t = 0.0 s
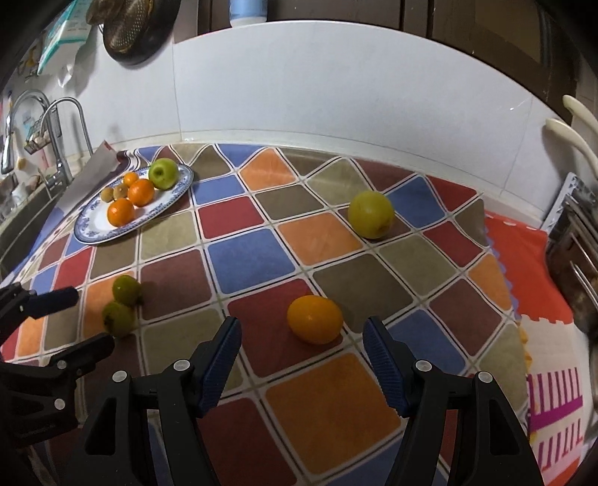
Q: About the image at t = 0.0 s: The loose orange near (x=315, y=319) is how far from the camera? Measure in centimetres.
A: The loose orange near (x=315, y=319) sits 14.3 cm from the camera.
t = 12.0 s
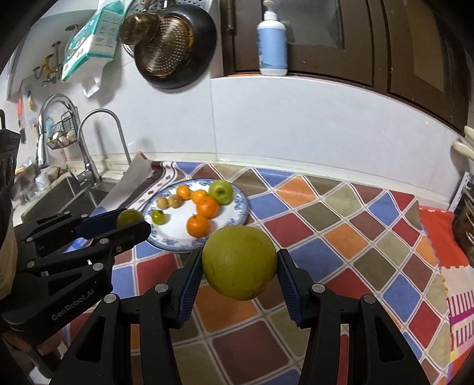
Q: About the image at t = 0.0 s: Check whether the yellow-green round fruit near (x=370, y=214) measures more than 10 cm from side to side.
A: No.
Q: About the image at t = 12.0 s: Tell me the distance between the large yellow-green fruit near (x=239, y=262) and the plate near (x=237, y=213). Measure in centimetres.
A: The actual distance between the large yellow-green fruit near (x=239, y=262) and the plate near (x=237, y=213) is close to 23.5 cm.
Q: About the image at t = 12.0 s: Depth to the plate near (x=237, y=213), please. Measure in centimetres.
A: Along the camera's viewing axis, the plate near (x=237, y=213) is 33.2 cm out.
